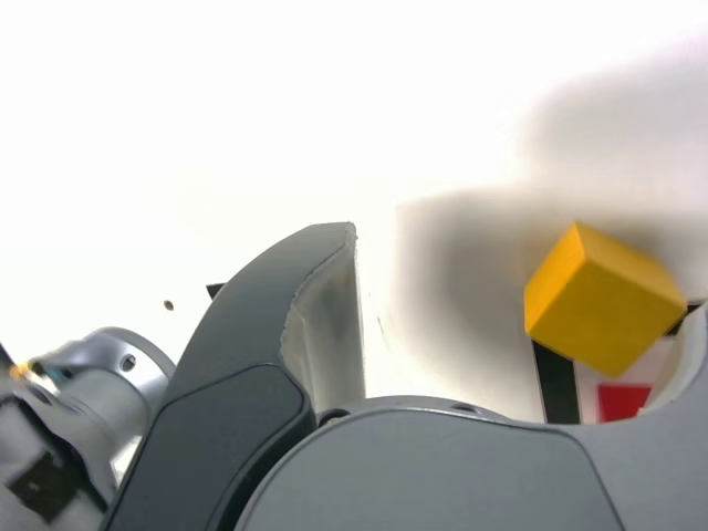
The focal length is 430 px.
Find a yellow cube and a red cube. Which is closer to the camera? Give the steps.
Yellow cube: pixel (601, 299), depth ≈ 15.9 cm
Red cube: pixel (623, 402), depth ≈ 21.7 cm
Compare the depths: 15.9 < 21.7
Closer: yellow cube
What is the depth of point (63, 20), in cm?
23.2
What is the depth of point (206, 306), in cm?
29.1
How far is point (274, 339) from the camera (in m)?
0.079
